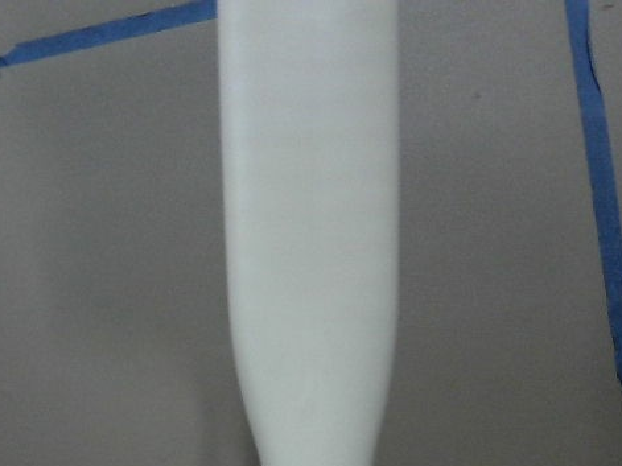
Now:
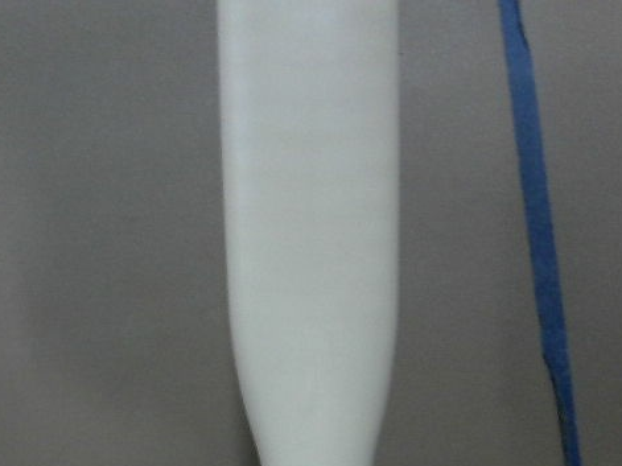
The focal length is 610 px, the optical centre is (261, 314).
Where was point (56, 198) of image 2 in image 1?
[159, 232]
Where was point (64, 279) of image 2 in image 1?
[166, 305]
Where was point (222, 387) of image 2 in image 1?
hidden
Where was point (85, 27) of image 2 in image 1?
[186, 77]
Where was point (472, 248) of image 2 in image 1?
[548, 276]
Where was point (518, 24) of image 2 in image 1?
[590, 68]
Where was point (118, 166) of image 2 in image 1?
[216, 203]
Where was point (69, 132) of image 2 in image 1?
[171, 172]
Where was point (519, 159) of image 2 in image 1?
[593, 192]
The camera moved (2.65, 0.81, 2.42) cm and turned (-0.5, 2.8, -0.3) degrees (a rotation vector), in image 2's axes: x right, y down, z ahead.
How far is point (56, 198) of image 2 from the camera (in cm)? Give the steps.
Match in image 1: (159, 232)
Lens distortion: small
Without the rotation = (159, 232) rotated by (0.5, -2.8, 0.3) degrees = (128, 225)
Parallax in x = 128 - 56 = 72 px
Pixels from centre = 128 - 261 = -133 px
Depth = (focal length * move right - pixels from centre * move ahead) / parallax = (610 * 2.65 - (-133) * 2.42) / 72 = (1616.5 - (-321.86)) / 72 = 1938.36 / 72 = 26.9 cm
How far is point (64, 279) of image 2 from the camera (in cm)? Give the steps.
Match in image 1: (166, 305)
Lens distortion: small
Without the rotation = (166, 305) rotated by (0.5, -2.8, 0.3) degrees = (135, 299)
Parallax in x = 135 - 64 = 71 px
Pixels from centre = 135 - 261 = -126 px
Depth = (focal length * move right - pixels from centre * move ahead) / parallax = (610 * 2.65 - (-126) * 2.42) / 71 = (1616.5 - (-304.92)) / 71 = 1921.42 / 71 = 27.1 cm
